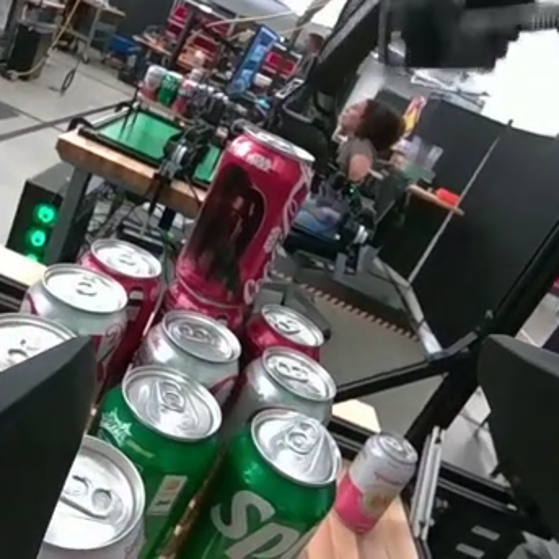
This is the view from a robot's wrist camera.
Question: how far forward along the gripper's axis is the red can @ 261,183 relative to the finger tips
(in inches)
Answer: 10.0 in

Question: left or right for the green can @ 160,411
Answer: Left

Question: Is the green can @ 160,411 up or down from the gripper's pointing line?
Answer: Down

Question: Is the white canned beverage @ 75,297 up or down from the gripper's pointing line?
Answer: Down

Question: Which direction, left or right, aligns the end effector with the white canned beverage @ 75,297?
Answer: Left

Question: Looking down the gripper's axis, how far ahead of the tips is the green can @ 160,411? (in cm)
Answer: 12.3 cm

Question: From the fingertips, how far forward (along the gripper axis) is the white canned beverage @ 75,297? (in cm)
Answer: 19.6 cm

